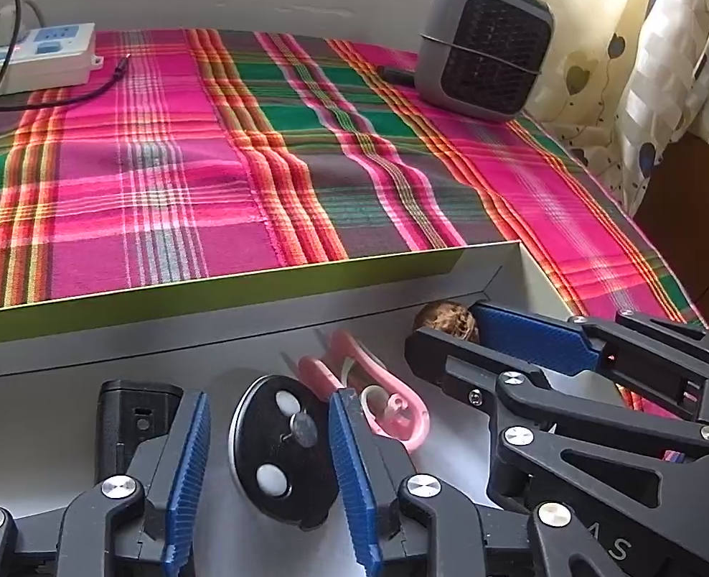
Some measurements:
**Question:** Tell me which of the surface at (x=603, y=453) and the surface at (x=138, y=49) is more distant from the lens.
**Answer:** The surface at (x=138, y=49)

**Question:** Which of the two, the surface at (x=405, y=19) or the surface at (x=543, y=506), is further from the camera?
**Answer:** The surface at (x=405, y=19)

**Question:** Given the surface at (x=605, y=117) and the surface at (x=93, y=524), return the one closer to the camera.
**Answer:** The surface at (x=93, y=524)

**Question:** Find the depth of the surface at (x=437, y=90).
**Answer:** ~34.6 centimetres

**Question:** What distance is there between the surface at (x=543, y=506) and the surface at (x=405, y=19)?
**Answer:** ~58.9 centimetres

